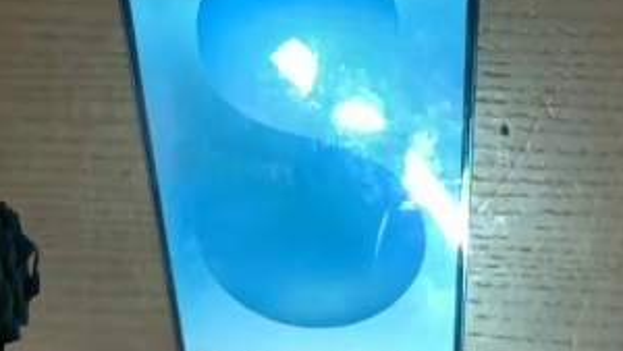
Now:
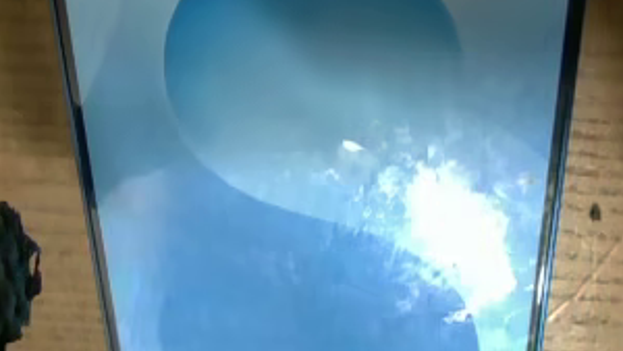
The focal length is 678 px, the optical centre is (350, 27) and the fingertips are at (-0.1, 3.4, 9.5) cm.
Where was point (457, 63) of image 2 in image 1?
[397, 24]
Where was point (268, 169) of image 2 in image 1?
[269, 102]
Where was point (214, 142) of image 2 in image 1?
[231, 82]
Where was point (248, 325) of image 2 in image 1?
[259, 217]
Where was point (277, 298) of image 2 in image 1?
[279, 196]
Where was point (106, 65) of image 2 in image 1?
[157, 31]
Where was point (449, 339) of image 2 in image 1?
[403, 223]
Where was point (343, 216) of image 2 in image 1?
[323, 134]
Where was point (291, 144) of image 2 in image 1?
[285, 83]
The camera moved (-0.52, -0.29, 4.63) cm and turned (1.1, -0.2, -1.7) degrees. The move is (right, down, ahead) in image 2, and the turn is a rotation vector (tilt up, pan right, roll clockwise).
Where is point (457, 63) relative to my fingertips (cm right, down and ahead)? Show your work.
In image 1: (397, 24)
Lens distortion: small
Corrected for the turn = (397, 24) rotated by (-1.1, 0.2, 1.7) degrees = (399, 38)
Disparity in x = 399 - 457 = -58 px
Pixels from centre = 399 - 350 = 49 px
Depth = (focal length × move right - pixels from centre × move ahead) / disparity = (678 × (-0.52) - 49 × 4.63) / (-58) = (-352.56 - 226.87) / (-58) = -579.43 / (-58) = 10.0 cm
Right of the camera = (x - centre x) × depth / focal length = (457 - 350) × 10.0 / 678 = 1.6 cm
Down from the camera = (y - centre y) × depth / focal length = (63 - 27) × 10.0 / 678 = 0.5 cm
Offset = (right, down, depth) - fingertips = (1.6, 0.5, 10.0) - (-0.1, 3.4, 9.5) = (1.7, -2.9, 0.5) cm
Would closing now pinch that exact spot? no
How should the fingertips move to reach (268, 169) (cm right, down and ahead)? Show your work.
In image 1: (269, 102)
Lens distortion: small
Corrected for the turn = (269, 102) rotated by (-1.1, 0.2, 1.7) degrees = (269, 113)
Disparity in y = 113 - 169 = -56 px
Pixels from centre = 113 - 27 = 86 px
Depth = (focal length × move down - pixels from centre × move ahead) / disparity = (678 × (-0.29) - 86 × 4.63) / (-56) = (-196.62 - 398.18) / (-56) = -594.8 / (-56) = 10.6 cm
Right of the camera = (x - centre x) × depth / focal length = (268 - 350) × 10.6 / 678 = -1.3 cm
Down from the camera = (y - centre y) × depth / focal length = (169 - 27) × 10.6 / 678 = 2.2 cm
Offset = (right, down, depth) - fingertips = (-1.3, 2.2, 10.6) - (-0.1, 3.4, 9.5) = (-1.2, -1.2, 1.1) cm
Would closing now pinch that exact spot? maybe
